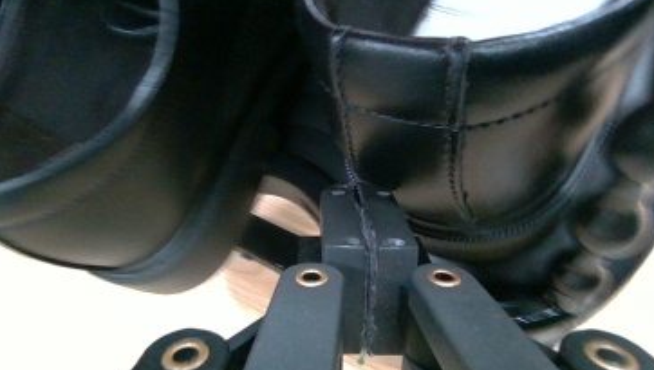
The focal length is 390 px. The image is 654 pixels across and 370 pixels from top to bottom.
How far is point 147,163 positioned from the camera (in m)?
0.128

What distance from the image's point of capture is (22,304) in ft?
1.033

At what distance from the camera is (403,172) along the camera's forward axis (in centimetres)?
9.2

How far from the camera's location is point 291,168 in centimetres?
18.8

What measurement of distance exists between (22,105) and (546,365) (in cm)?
18.7

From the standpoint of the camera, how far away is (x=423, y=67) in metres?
0.067

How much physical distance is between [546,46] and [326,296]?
5.4 centimetres

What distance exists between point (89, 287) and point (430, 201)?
0.314m

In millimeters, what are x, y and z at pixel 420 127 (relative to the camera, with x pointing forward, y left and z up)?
(79, -18, 11)

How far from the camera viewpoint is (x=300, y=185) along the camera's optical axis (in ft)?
0.600

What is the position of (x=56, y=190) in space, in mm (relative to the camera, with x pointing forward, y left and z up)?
(111, 78, -2)

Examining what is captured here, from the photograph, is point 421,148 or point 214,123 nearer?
point 421,148

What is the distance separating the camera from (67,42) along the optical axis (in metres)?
0.163

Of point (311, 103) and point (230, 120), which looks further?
point (311, 103)

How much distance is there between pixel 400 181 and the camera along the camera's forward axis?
0.315ft

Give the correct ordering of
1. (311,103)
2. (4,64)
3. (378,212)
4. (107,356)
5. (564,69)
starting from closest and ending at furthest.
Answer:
(564,69) → (378,212) → (4,64) → (311,103) → (107,356)

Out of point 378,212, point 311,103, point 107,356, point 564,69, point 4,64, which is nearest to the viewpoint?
point 564,69

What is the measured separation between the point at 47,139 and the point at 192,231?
6.8 centimetres

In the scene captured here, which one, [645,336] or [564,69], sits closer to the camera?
[564,69]

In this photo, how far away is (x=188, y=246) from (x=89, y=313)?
0.196m

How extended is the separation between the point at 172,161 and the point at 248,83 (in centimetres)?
4.9

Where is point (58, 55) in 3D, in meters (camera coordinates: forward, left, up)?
(0.162, 0.111, 0.054)

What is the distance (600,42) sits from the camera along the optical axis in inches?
2.48
